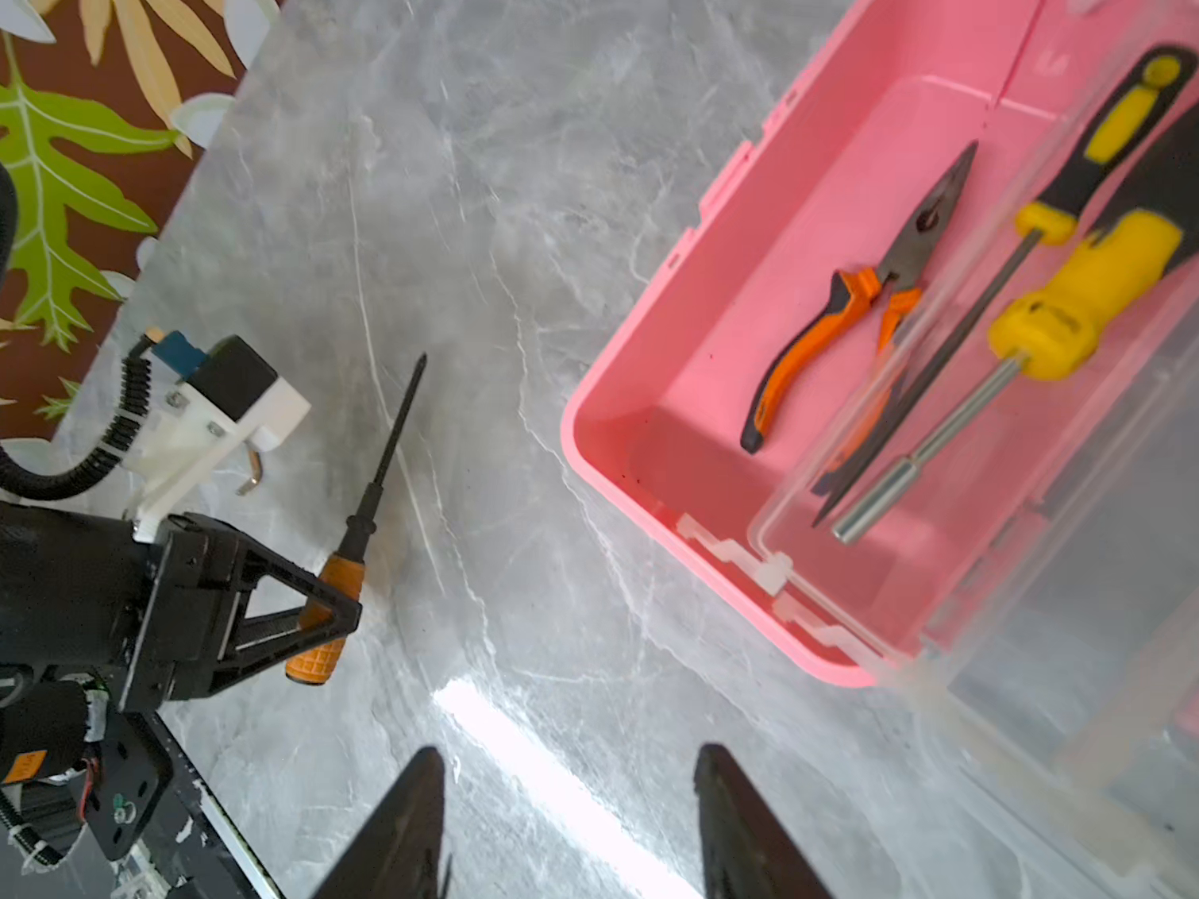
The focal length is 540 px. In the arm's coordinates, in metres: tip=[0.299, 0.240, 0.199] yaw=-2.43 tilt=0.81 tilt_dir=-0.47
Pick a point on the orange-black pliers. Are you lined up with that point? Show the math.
Orange-black pliers: at (853, 286)
Spot straight below the gripper: (702, 685)
Gap right in the picture ≈ 0.085 m
Gap up in the picture ≈ 0.168 m
Picture right, in the arm's axes = (cos(yaw), sin(yaw)) = (cos(-2.43), sin(-2.43)) = (-0.757, -0.653)
Picture up, in the arm's axes = (-sin(yaw), cos(yaw)) = (0.653, -0.757)
Move = gap right · picture right + gap up · picture up = 0.085 · (-0.757, -0.653) + 0.168 · (0.653, -0.757) = (0.045, -0.183) m
Goal = tip + move = (0.299, 0.240) + (0.045, -0.183) = (0.344, 0.057) m
Length of the move = √(0.045² + (-0.183)²) = 0.188 m
Lined up (within 0.02 m)? 0.188 ≥ 0.02, so no
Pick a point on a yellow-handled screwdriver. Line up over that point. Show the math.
Yellow-handled screwdriver: at (1193, 190)
Spot straight below the gripper: (702, 685)
Gap right in the picture ≈ 0.157 m
Gap up in the picture ≈ 0.133 m
Picture right, in the arm's axes = (cos(yaw), sin(yaw)) = (cos(-2.43), sin(-2.43)) = (-0.757, -0.653)
Picture up, in the arm's axes = (-sin(yaw), cos(yaw)) = (0.653, -0.757)
Move = gap right · picture right + gap up · picture up = 0.157 · (-0.757, -0.653) + 0.133 · (0.653, -0.757) = (-0.032, -0.203) m
Goal = tip + move = (0.299, 0.240) + (-0.032, -0.203) = (0.267, 0.037) m
Length of the move = √((-0.032)² + (-0.203)²) = 0.206 m
Lined up already (within 0.02 m)? 0.206 ≥ 0.02, so no
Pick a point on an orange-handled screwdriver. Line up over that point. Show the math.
Orange-handled screwdriver: at (308, 669)
Spot straight below the gripper: (702, 685)
Gap right in the picture ≈ -0.198 m
Gap up in the picture ≈ 0.008 m
Picture right, in the arm's axes = (cos(yaw), sin(yaw)) = (cos(-2.43), sin(-2.43)) = (-0.757, -0.653)
Picture up, in the arm's axes = (-sin(yaw), cos(yaw)) = (0.653, -0.757)
Move = gap right · picture right + gap up · picture up = -0.198 · (-0.757, -0.653) + 0.008 · (0.653, -0.757) = (0.155, 0.123) m
Goal = tip + move = (0.299, 0.240) + (0.155, 0.123) = (0.454, 0.363) m
Length of the move = √(0.155² + 0.123²) = 0.198 m
Lined up already (within 0.02 m)? 0.198 ≥ 0.02, so no
